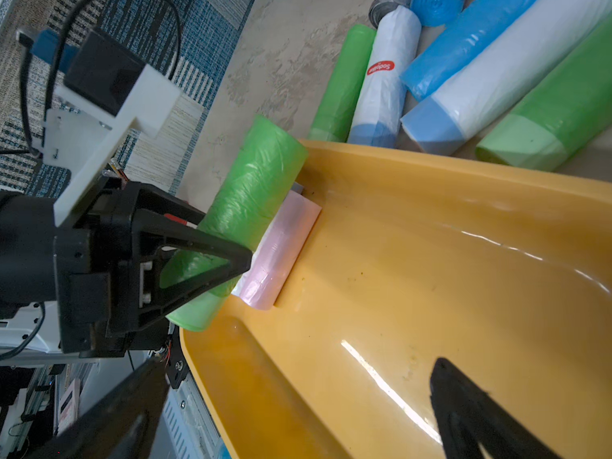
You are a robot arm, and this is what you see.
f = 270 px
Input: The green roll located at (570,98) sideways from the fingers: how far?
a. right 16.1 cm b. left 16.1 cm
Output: a. right 16.1 cm
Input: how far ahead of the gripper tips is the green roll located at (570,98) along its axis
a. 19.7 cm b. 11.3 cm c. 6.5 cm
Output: b. 11.3 cm
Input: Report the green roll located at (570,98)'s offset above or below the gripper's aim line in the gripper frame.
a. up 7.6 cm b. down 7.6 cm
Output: a. up 7.6 cm
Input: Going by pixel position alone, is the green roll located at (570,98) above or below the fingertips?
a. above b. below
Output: a. above
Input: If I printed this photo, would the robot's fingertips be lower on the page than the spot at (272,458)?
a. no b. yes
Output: a. no
